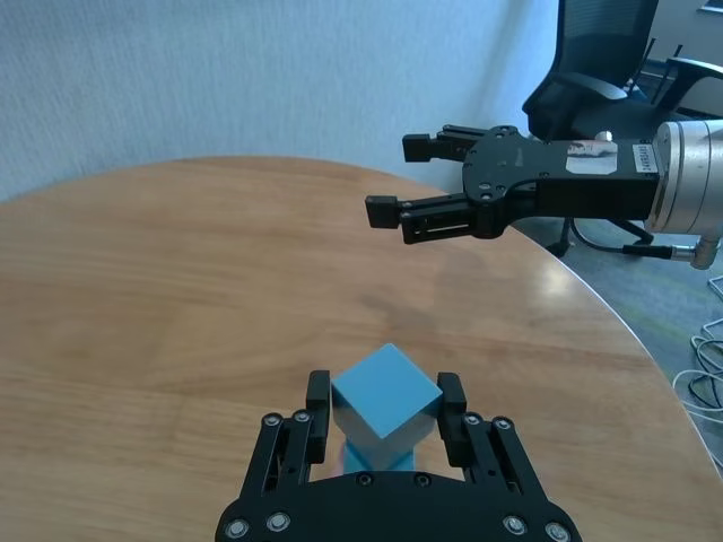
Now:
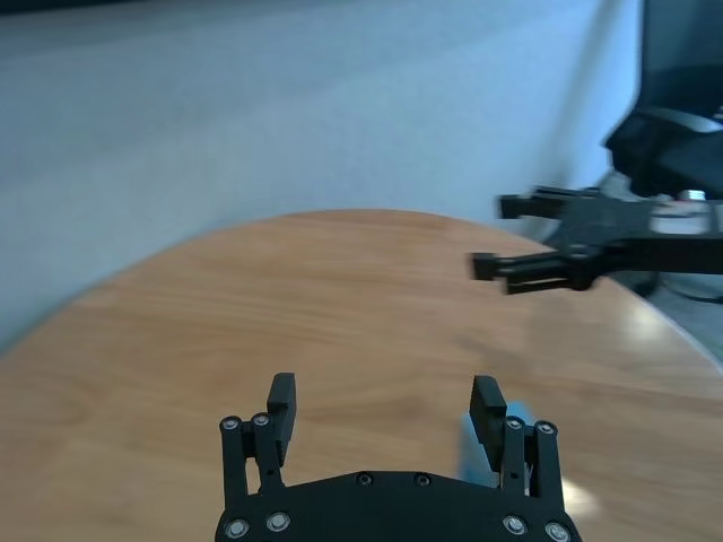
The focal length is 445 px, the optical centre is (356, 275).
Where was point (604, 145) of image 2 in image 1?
[523, 108]
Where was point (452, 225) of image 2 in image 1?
[363, 175]
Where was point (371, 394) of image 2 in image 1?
[259, 361]
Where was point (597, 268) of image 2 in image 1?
[505, 213]
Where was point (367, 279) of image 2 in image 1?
[265, 233]
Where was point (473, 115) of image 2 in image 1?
[395, 66]
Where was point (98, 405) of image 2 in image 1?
out of view
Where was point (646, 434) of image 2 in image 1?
[550, 391]
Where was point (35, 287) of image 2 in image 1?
out of view
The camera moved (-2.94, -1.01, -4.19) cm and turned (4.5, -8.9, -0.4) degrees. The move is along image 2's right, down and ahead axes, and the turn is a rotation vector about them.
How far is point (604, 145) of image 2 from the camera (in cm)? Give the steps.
Same point in image 1: (523, 108)
Lens distortion: small
Without the rotation = (523, 108) rotated by (-4.5, 8.9, 0.4) degrees = (603, 138)
Parallax in y = 138 - 145 = -7 px, too small to triangulate
Estimated depth ≈ 157.4 cm
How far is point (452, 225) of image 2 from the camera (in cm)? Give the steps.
Same point in image 1: (363, 175)
Lens distortion: small
Without the rotation = (363, 175) rotated by (-4.5, 8.9, 0.4) degrees = (433, 210)
Parallax in x = 433 - 452 = -19 px
Pixels from centre = 433 - 356 = 77 px
Depth = (focal length · move right - pixels from centre · move ahead) / parallax = (445 · (-2.94) - 77 · (-4.19)) / (-19) = (-1308.3 - (-322.63)) / (-19) = -985.67 / (-19) = 51.9 cm
